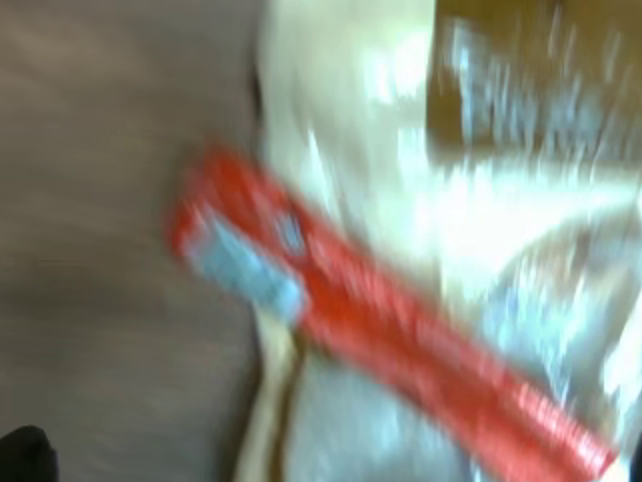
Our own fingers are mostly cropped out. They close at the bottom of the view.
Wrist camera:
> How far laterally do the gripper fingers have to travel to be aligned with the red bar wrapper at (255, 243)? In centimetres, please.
2.1 cm left or so.
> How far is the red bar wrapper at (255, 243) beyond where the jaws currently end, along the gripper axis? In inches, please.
The red bar wrapper at (255, 243): 3.5 in.
